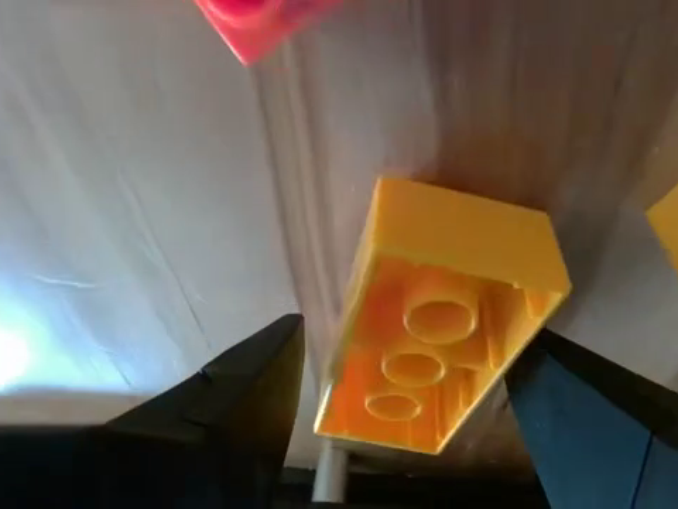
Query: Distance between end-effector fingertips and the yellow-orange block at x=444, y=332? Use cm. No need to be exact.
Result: 3
